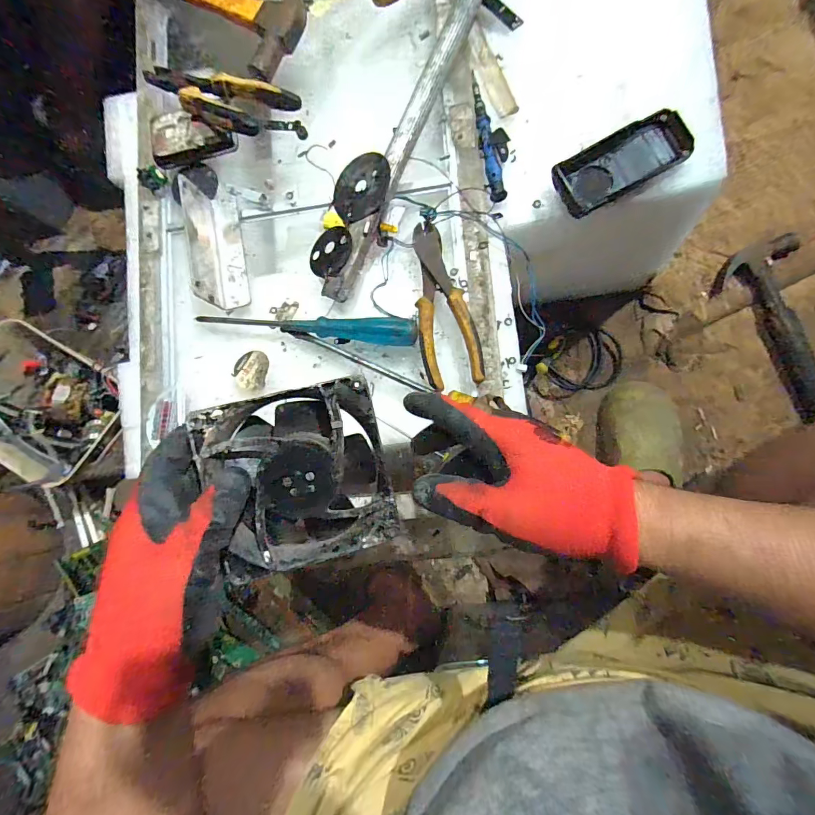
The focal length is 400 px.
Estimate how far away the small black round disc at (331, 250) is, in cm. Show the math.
Opposite edges: (346, 227), (316, 277)
True size parallel to the image plane ≈ 6.1 cm
Apparent size = sqrt((346 - 316)^2 + (277 - 227)^2) = 58 px
Distance = focal length * true size / apparent size = 400 * 6.1 / 58 = 42.1 cm
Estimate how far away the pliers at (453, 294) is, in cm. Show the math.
Opposite edges: (416, 225), (443, 389)
True size parallel to the image plane ≈ 16.9 cm
Apparent size = sqrt((443 - 416)^2 + (389 - 225)^2) = 166 px
Distance = focal length * true size / apparent size = 400 * 16.9 / 166 = 40.7 cm
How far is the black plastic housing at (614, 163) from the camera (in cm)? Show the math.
Opposite edges: (559, 198), (687, 127)
True size parallel to the image plane ≈ 14.3 cm
Apparent size = sqrt((687 - 559)^2 + (198 - 127)^2) = 146 px
Distance = focal length * true size / apparent size = 400 * 14.3 / 146 = 39.2 cm
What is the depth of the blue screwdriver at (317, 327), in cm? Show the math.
Opposite edges: (198, 322), (417, 323)
True size parallel to the image plane ≈ 23.4 cm
Apparent size = sqrt((417 - 198)^2 + (323 - 322)^2) = 219 px
Distance = focal length * true size / apparent size = 400 * 23.4 / 219 = 42.7 cm
